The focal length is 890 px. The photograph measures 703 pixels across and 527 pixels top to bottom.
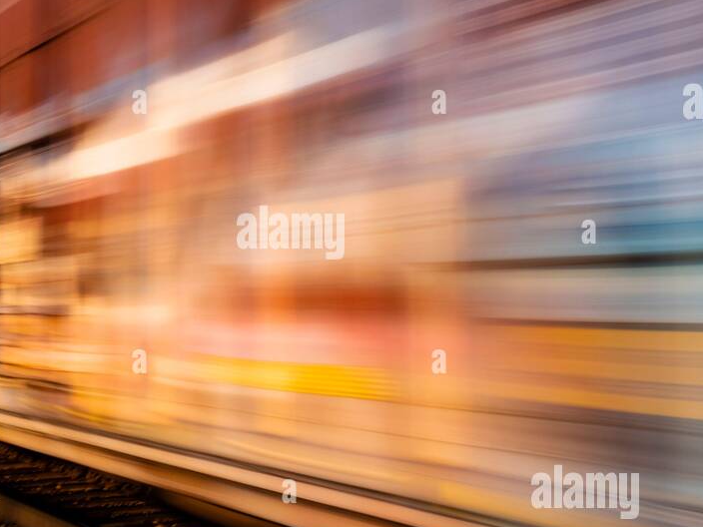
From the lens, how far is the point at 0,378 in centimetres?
460

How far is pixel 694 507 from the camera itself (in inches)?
76.3

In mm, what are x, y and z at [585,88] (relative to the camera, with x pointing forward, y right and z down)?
(2159, 553, -415)

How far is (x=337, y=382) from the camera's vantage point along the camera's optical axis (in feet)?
9.05

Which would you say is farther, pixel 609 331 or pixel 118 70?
pixel 118 70

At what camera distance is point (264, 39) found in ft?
9.90

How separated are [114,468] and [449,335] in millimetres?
2004

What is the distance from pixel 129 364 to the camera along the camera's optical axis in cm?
359

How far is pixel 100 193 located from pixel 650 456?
8.61ft

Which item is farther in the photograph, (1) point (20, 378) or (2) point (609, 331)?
(1) point (20, 378)

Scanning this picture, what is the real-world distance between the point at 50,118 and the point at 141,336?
4.46ft

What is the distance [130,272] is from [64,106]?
3.36 ft

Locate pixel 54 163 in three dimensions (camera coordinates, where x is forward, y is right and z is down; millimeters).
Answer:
(4171, -1421, -480)

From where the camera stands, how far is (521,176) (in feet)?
7.46

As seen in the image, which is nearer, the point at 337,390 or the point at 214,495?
the point at 337,390

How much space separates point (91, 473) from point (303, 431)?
435 cm

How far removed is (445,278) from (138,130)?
171cm

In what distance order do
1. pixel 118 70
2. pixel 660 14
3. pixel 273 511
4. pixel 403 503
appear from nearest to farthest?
pixel 660 14 < pixel 403 503 < pixel 273 511 < pixel 118 70

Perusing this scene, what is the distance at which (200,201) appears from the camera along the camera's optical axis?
10.7 ft

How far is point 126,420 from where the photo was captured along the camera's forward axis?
3597mm

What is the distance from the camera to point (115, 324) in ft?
12.1

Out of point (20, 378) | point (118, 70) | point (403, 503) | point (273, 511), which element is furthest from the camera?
point (20, 378)

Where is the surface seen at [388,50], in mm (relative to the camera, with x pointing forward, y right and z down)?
(2615, 107, -621)
